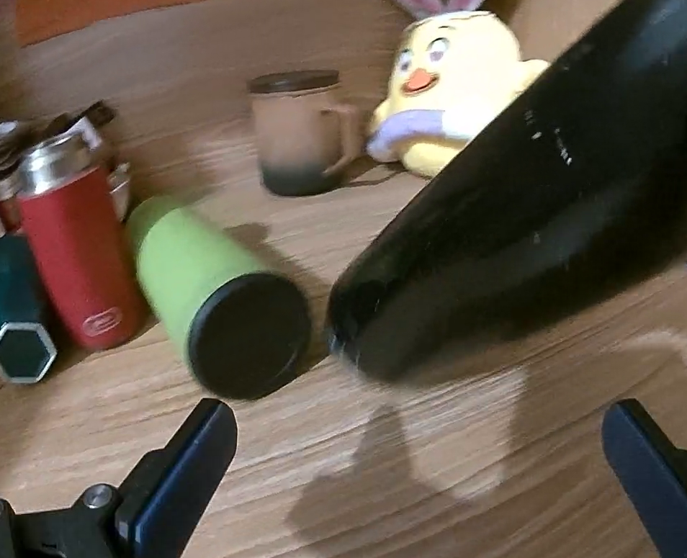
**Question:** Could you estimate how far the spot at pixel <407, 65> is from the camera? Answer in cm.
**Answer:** around 40cm

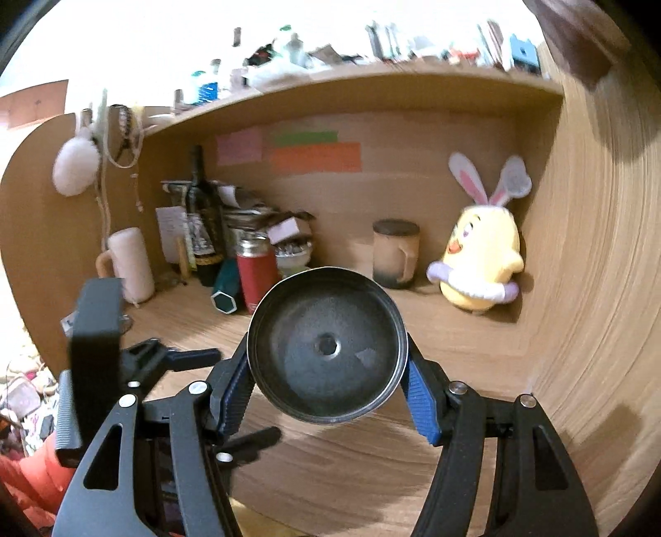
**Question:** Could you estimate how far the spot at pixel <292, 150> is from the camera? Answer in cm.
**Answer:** around 53cm

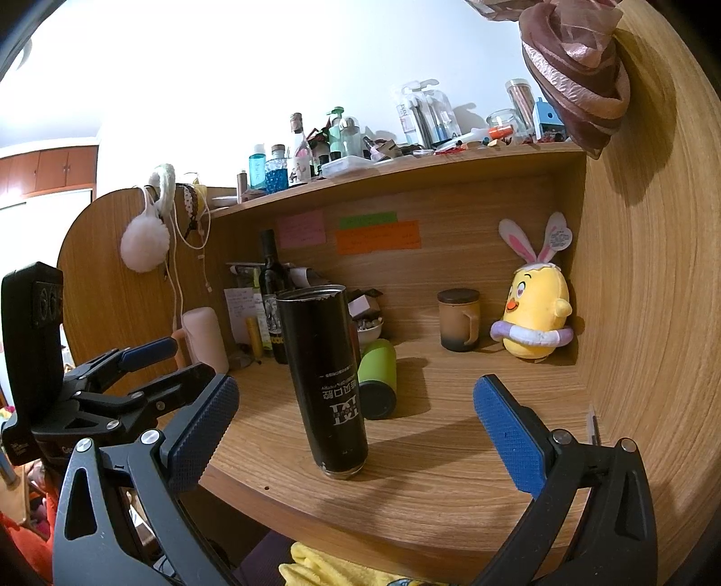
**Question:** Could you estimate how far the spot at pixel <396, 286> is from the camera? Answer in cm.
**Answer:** around 66cm

